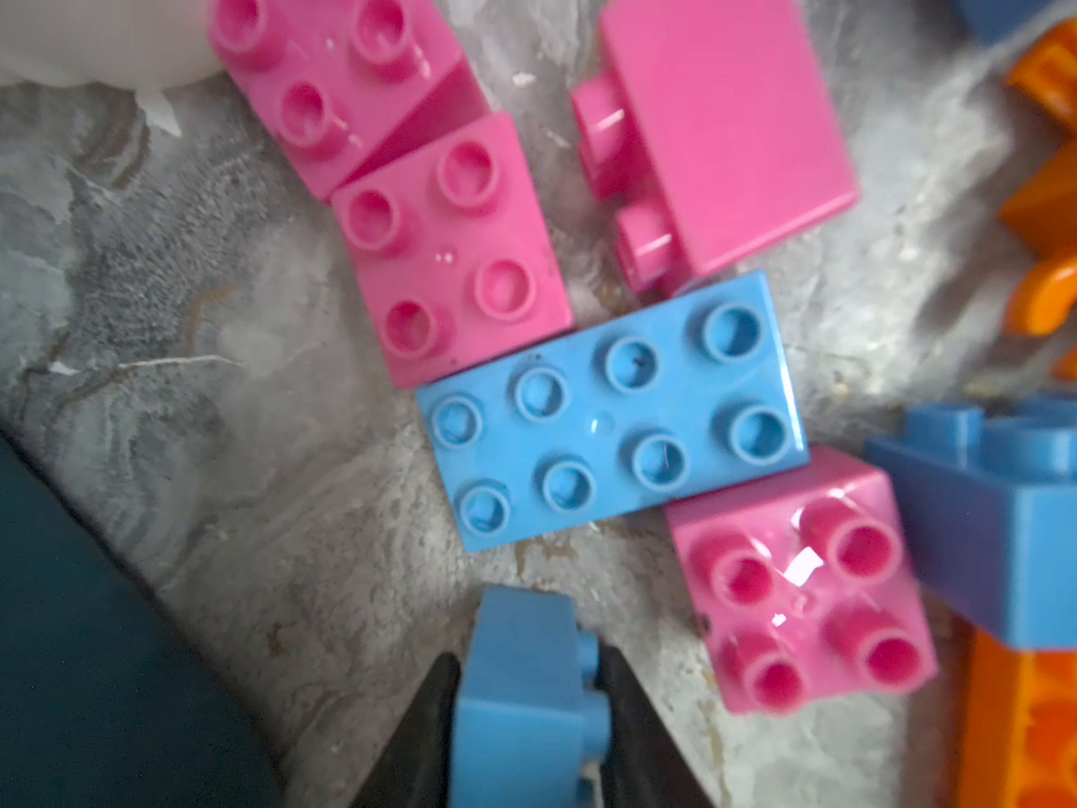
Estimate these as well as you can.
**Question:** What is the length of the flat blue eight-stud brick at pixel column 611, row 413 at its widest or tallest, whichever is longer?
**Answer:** 63 millimetres

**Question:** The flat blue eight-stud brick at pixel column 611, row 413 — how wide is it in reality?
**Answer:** 32 millimetres

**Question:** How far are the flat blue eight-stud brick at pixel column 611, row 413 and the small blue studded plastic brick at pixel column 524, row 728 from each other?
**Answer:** 49 millimetres

